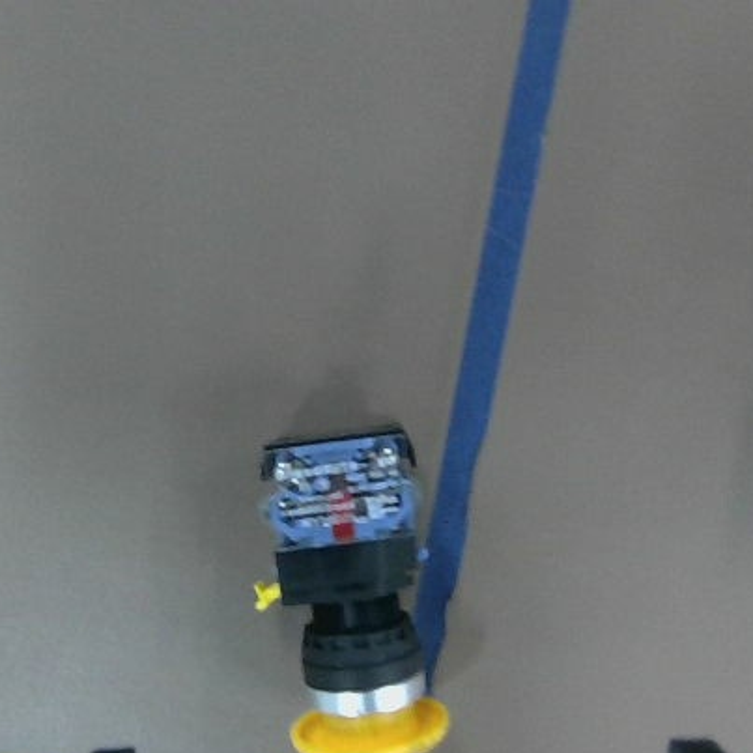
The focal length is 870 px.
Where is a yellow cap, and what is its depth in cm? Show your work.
Position in the image: (380, 738)
Edges: (293, 746), (447, 727)
Size in the image = √((447 - 293)² + (746 - 727)²) = 155 px
Real size ≈ 3.6 cm
Depth = focal length · real size / size in the image = 870 · 3.6 / 155 = 20.2 cm
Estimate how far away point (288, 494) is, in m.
0.194
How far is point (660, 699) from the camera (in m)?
0.226
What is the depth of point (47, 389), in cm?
22.2
